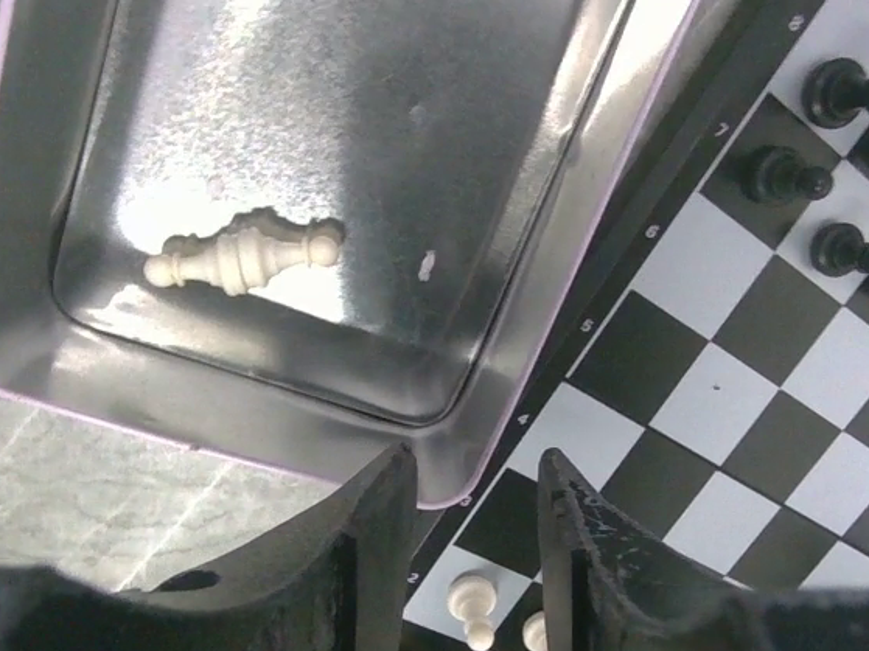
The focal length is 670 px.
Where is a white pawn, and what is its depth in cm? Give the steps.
Location: (470, 602)
Opposite edges: (468, 644), (474, 575)
Size in the image = √((474 − 468)² + (644 − 575)²) = 69 px
Actual size ≈ 2.2 cm
Depth = focal length × actual size / size in the image = 670 × 2.2 / 69 = 21.4 cm
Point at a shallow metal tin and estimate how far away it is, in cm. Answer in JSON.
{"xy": [429, 123], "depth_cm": 17.9}
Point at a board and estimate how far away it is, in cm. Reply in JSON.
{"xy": [773, 418], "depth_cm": 21.6}
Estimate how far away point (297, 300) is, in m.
0.190
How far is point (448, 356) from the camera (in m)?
0.203
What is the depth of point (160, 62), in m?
0.162
